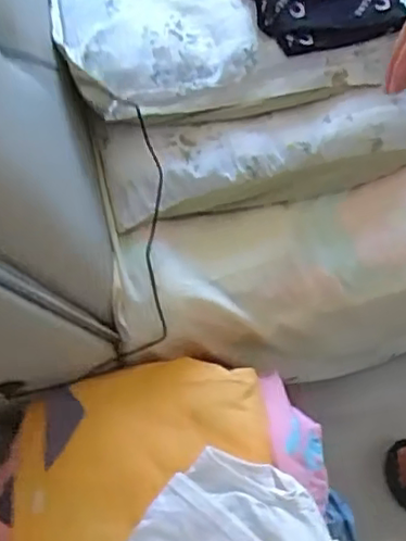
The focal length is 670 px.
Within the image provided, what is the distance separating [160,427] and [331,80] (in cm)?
45.4

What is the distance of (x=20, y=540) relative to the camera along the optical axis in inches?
30.51

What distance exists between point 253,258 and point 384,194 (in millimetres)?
188

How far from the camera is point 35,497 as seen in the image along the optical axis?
0.78 meters

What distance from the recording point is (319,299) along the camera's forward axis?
81.6 centimetres

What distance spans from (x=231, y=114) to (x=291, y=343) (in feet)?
1.01

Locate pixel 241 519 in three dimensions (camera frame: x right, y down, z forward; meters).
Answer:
(0.041, 0.262, 0.705)

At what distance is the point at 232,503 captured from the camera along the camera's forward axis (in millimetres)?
714

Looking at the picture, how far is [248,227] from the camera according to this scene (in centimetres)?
81.0

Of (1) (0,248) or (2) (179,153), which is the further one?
(2) (179,153)

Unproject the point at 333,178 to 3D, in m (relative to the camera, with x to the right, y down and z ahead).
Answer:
(0.161, -0.112, 0.812)

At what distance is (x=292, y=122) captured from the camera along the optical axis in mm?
801

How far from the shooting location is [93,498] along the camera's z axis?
0.77 meters

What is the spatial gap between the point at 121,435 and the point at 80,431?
0.05m

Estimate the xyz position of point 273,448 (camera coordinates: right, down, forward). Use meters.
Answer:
(0.079, 0.197, 0.743)

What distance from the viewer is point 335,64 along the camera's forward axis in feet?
2.60

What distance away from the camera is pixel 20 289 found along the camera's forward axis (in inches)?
23.86

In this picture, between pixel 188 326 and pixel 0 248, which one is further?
pixel 188 326

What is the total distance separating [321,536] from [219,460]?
133mm

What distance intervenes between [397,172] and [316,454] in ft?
1.19

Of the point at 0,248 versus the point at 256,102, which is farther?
the point at 256,102
